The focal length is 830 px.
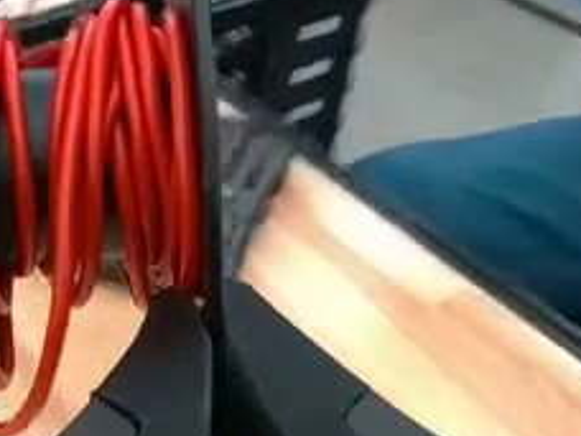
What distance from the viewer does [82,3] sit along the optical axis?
63.5 centimetres

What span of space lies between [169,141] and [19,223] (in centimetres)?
2.4

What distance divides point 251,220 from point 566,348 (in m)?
0.178

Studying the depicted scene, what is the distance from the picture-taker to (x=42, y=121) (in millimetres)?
111

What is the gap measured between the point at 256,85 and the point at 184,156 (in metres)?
0.646

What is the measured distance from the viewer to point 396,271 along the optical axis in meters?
0.490

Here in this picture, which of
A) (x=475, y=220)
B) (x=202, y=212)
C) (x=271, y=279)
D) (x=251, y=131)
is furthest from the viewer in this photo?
(x=475, y=220)

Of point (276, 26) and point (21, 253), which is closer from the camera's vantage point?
point (21, 253)

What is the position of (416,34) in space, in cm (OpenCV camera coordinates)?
(34.3, -51.9, 240.3)

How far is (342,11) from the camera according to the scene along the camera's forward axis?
76.6 cm

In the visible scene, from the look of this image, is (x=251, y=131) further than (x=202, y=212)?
Yes

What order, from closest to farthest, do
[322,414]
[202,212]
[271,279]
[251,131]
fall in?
[322,414]
[202,212]
[271,279]
[251,131]

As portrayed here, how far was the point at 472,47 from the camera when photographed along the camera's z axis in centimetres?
238.8

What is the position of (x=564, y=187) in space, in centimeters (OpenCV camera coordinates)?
(21.6, -2.6, 71.7)

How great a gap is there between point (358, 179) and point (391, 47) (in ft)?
6.057

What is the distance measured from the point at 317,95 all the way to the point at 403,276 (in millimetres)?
351

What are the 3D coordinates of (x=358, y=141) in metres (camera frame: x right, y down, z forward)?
(0.146, -0.178, 1.952)

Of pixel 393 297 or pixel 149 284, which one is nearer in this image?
pixel 149 284

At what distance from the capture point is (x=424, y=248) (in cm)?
51.1

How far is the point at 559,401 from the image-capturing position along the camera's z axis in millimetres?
438

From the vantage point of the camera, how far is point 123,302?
434 mm

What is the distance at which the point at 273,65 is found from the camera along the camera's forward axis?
738mm

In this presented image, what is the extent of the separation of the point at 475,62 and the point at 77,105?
7.582 ft
